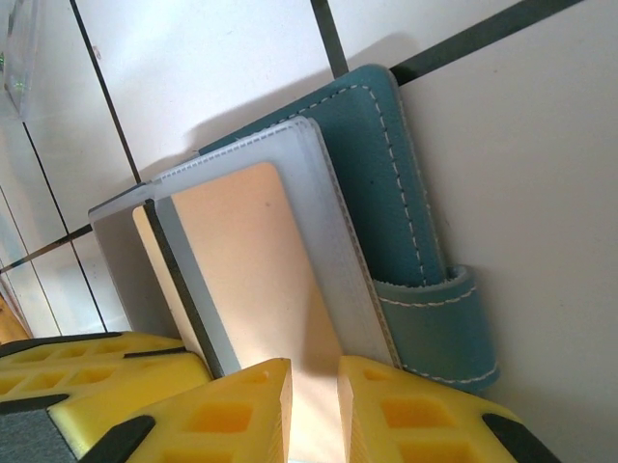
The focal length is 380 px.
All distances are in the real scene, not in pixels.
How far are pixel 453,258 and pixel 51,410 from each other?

9.6 cm.

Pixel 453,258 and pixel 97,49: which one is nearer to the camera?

Pixel 453,258.

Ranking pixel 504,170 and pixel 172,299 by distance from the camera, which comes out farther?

Pixel 172,299.

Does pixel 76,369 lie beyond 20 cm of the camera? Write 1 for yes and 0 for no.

0

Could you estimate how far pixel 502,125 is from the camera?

6.4 cm.

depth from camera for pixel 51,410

8.7 cm.

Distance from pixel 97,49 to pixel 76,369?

11.1 cm.

